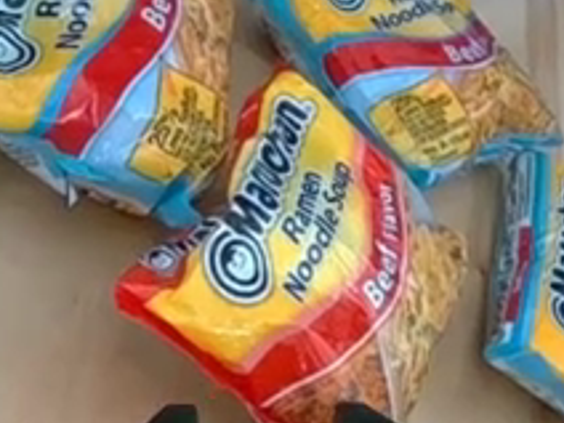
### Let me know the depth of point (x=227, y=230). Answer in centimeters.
About 24.7 centimeters.

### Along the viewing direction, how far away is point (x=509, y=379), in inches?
About 14.6 inches.

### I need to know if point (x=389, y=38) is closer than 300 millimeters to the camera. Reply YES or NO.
NO.

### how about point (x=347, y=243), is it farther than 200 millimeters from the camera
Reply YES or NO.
YES.

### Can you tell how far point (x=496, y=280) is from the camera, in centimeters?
About 37.6 centimeters.

